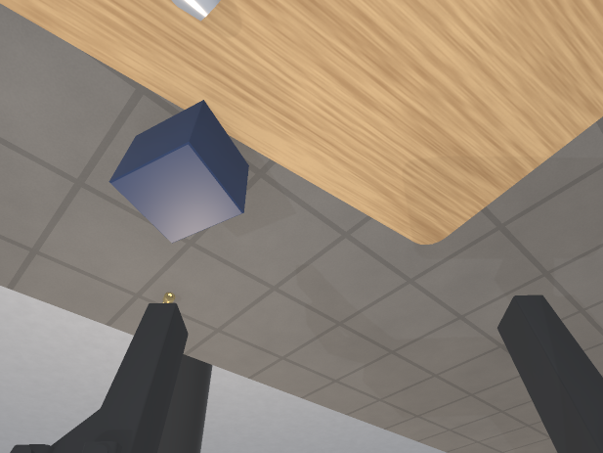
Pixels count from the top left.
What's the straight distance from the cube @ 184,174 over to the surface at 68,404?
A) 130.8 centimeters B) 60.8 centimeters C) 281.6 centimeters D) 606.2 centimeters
C
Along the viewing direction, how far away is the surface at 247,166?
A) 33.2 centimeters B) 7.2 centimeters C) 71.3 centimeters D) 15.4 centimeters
D
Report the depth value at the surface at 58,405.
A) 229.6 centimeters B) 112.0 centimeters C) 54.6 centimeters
A
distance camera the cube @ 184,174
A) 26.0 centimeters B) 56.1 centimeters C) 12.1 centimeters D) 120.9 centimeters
C
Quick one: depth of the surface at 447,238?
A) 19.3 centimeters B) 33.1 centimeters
A
